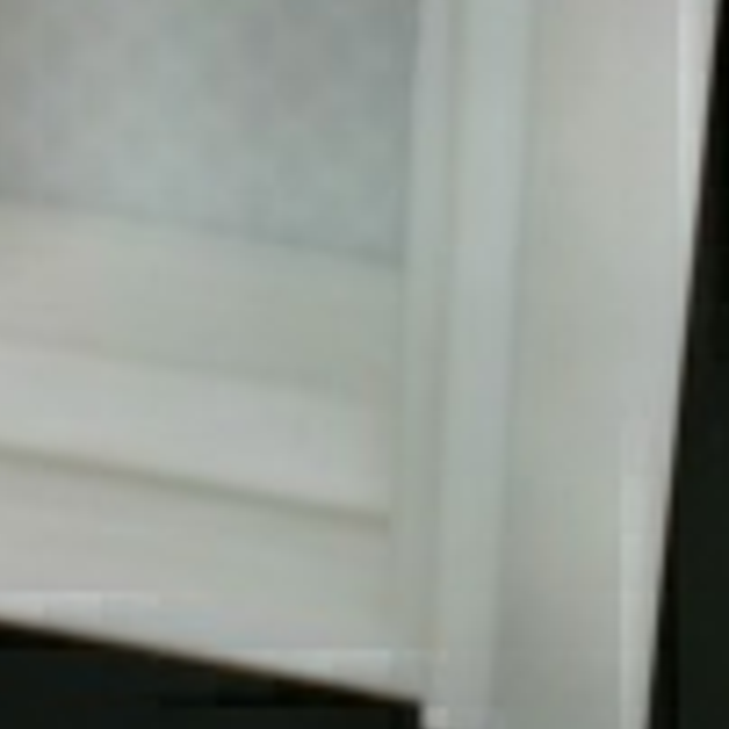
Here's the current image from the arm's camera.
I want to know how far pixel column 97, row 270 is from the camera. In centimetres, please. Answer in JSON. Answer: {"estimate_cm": 15.3}
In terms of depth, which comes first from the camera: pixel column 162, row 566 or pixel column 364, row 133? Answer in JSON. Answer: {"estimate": "pixel column 162, row 566"}
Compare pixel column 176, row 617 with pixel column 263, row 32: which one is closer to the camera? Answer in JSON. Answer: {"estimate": "pixel column 176, row 617"}
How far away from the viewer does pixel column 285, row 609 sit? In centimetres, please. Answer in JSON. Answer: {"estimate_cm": 10.7}
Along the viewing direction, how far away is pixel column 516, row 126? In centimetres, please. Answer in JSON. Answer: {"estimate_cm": 9.7}
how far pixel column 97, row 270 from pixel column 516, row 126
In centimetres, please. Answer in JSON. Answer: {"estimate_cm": 7.4}
